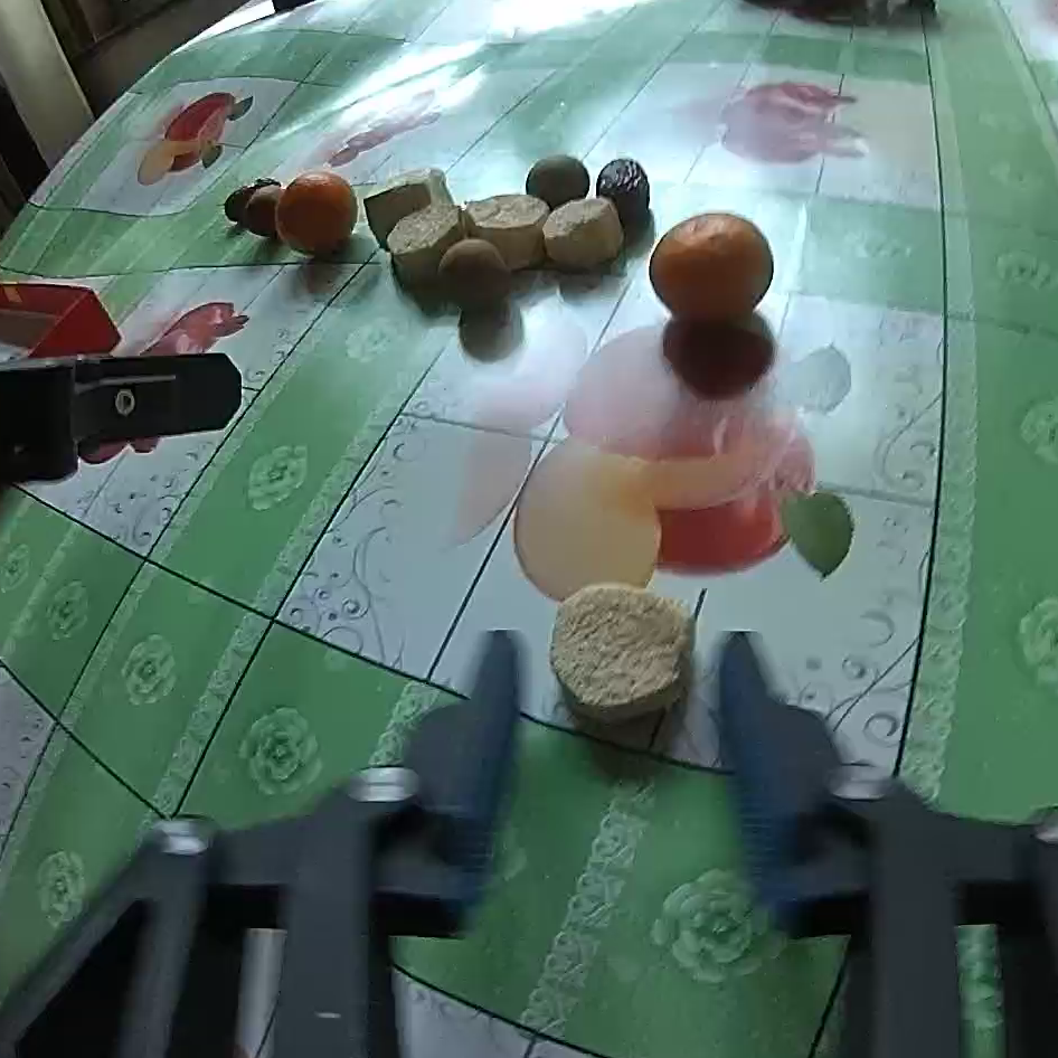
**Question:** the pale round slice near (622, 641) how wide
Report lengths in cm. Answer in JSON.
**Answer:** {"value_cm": 2.6}

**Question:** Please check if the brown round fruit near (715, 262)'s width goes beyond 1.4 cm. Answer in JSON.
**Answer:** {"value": true}

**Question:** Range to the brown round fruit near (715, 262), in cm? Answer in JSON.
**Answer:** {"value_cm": 17.2}

